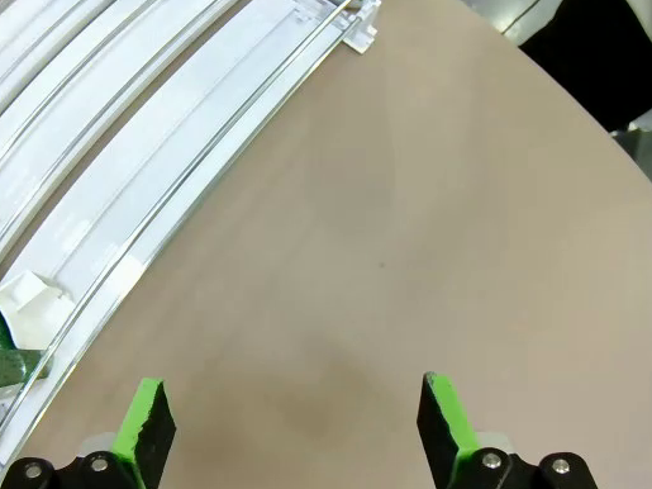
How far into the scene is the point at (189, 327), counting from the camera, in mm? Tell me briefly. The estimated depth of the point at (189, 327) from the camera is 239 millimetres.
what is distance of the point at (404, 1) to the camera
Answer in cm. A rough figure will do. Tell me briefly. Relative to the camera, the point at (404, 1) sits at a depth of 31 centimetres.
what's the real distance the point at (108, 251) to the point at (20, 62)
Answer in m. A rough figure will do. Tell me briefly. The point at (108, 251) and the point at (20, 62) sit about 0.15 metres from each other.
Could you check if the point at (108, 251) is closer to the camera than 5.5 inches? No.
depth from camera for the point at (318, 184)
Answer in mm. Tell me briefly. In this image, the depth of the point at (318, 184) is roughly 269 millimetres.
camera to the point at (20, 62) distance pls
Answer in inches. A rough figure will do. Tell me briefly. The distance between the lens and the point at (20, 62) is 9 inches.
